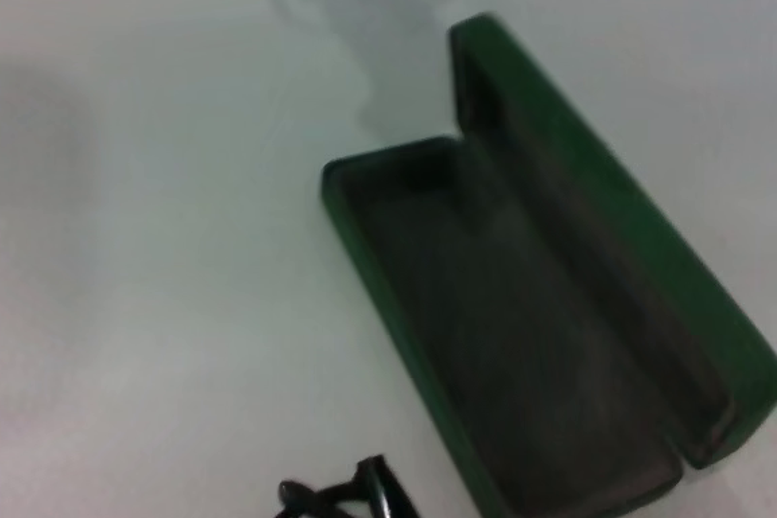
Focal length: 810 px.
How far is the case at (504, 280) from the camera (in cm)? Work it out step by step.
Real span ≈ 16.0 cm
Edge pixels: (398, 146), (670, 490)
Span in pixels = √((670 − 398)² + (490 − 146)²) = 439 px
Depth = focal length × real span / span in pixels = 810 × 16.0 / 439 = 29.5 cm
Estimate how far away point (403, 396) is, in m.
0.285
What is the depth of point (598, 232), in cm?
25.8
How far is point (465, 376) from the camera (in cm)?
28.1
